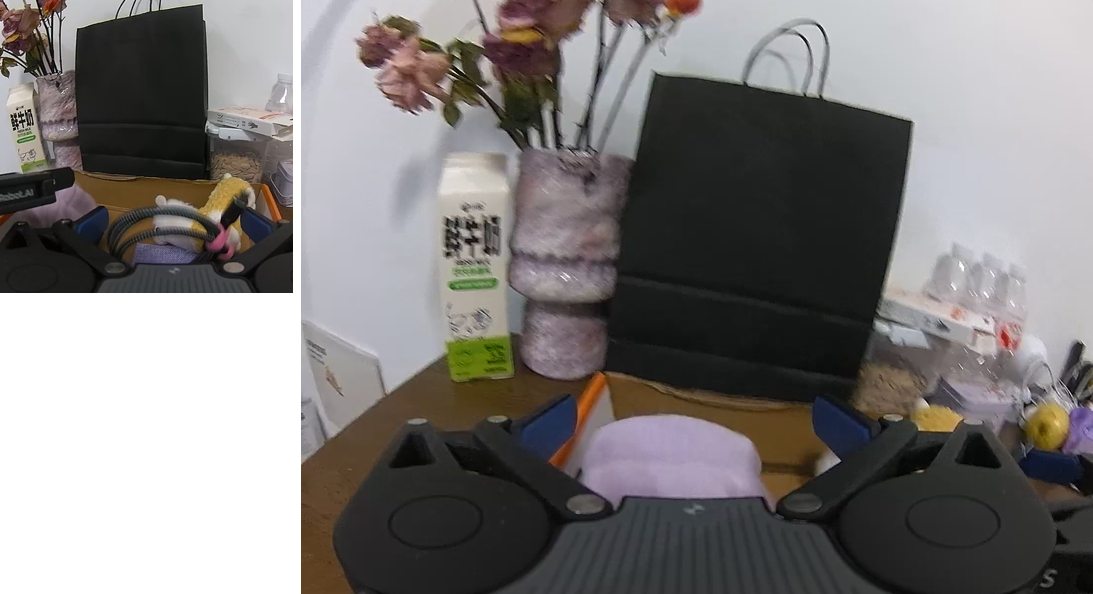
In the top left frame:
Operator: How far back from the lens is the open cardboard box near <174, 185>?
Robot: approx. 276mm
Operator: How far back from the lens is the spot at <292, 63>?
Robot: approx. 310mm
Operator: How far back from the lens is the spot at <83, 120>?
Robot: approx. 397mm
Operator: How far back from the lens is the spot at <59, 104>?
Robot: approx. 393mm
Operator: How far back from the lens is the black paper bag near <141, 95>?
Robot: approx. 335mm
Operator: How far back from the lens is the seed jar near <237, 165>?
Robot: approx. 325mm
